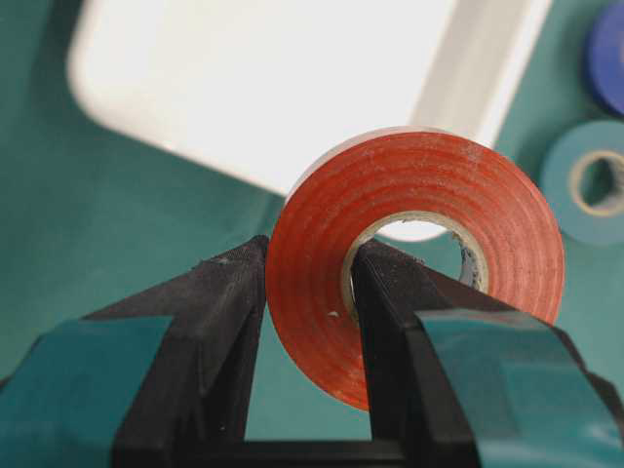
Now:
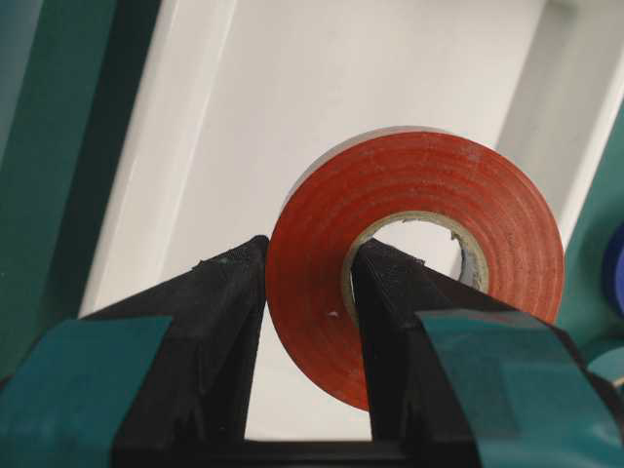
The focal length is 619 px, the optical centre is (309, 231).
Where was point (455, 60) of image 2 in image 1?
out of view
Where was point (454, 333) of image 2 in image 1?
on the gripper
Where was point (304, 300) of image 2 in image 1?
moved
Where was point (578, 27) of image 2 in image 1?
out of view
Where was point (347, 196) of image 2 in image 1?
moved
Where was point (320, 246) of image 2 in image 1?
moved
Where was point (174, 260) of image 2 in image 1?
[170, 17]
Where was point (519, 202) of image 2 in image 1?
moved
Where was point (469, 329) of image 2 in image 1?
on the gripper
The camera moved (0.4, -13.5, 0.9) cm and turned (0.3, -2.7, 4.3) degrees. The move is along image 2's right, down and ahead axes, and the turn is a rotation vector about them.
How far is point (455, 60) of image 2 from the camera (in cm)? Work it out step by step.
Same point in image 1: out of view, so can't triangulate
Depth ≈ 34.0 cm
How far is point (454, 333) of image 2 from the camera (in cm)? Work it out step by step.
Same point in image 1: it moves with the camera, so can't triangulate
Depth ≈ 8.9 cm
